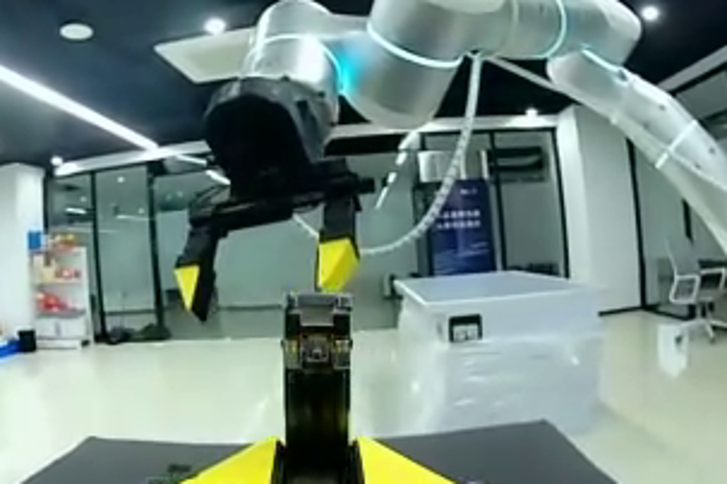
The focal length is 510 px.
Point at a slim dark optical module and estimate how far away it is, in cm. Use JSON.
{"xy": [320, 370], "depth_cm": 10.7}
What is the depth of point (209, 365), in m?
4.58
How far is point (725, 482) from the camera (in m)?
1.43
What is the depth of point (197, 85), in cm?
419.4
